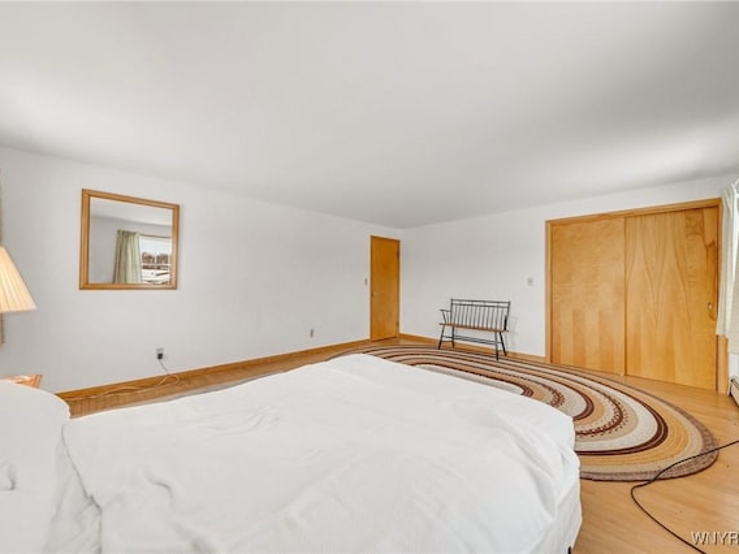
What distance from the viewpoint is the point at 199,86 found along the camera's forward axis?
1705mm

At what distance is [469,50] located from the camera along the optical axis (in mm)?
1490

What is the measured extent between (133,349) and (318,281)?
2454 millimetres

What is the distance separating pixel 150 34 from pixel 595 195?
4.58 meters

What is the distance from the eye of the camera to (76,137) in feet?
7.41

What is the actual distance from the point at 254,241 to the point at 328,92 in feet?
8.55

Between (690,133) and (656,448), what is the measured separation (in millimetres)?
2221

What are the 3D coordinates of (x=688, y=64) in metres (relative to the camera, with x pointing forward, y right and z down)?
(1.64, 1.57, -1.06)

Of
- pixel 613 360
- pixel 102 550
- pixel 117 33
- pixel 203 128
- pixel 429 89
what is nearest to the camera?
pixel 102 550

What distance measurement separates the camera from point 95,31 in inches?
51.9

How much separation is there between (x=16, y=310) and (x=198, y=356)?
90.3 inches

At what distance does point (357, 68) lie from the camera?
1589 mm

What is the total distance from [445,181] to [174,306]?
3.23 metres

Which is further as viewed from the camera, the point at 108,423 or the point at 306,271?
the point at 306,271

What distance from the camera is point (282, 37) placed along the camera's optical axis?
1385 millimetres

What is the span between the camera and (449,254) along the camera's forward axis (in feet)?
17.8

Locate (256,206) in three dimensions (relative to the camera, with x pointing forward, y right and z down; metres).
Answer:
(4.00, -1.48, -0.93)

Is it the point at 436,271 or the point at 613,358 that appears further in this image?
the point at 436,271

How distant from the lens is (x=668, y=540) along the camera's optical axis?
1458mm

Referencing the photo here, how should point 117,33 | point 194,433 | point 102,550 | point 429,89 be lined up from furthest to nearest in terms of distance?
point 429,89
point 117,33
point 194,433
point 102,550

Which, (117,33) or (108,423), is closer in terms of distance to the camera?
(108,423)

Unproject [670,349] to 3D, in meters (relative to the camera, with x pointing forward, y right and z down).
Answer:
(3.63, 3.29, 0.79)

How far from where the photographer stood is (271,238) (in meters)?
4.16
